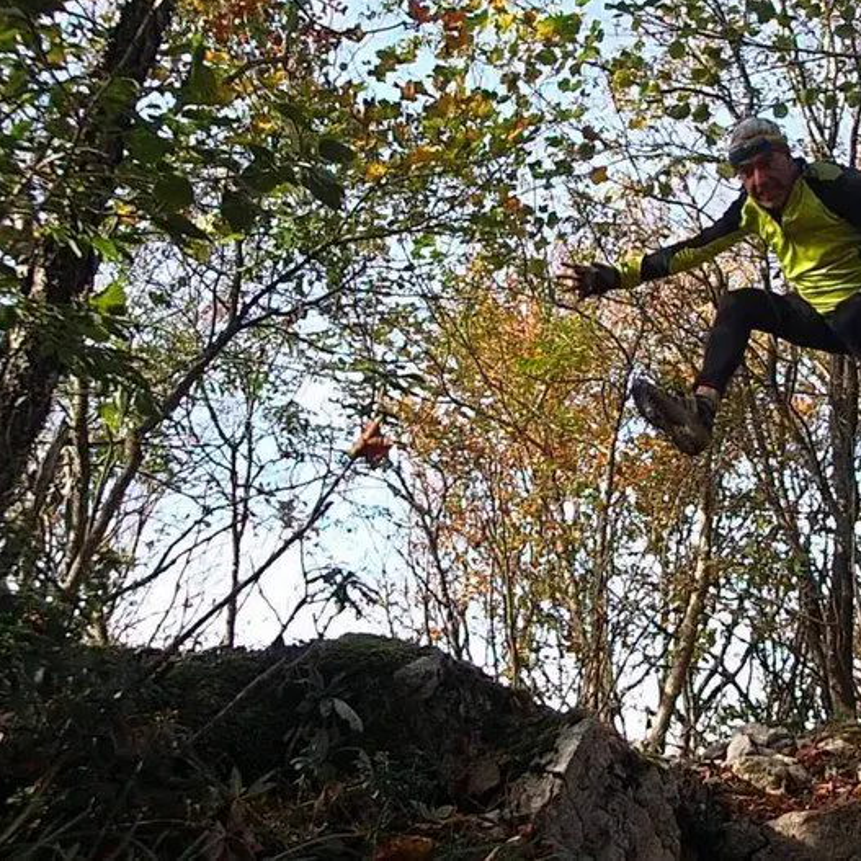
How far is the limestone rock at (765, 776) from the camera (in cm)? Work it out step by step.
Endpoints: (732, 772), (807, 773)
Actual span ≈ 28.7 cm
Apparent span = sqrt((807 - 732)^2 + (773 - 772)^2) = 75 px
Focal length ≈ 1030 px
Distance from the camera = focal length * actual span / apparent span = 1030 * 28.7 / 75 = 394.1 cm
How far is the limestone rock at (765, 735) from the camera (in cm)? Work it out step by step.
Endpoints: (737, 730), (791, 739)
Actual span ≈ 23.6 cm
Apparent span = sqrt((791 - 737)^2 + (739 - 730)^2) = 55 px
Distance from the camera = focal length * actual span / apparent span = 1030 * 23.6 / 55 = 442.0 cm
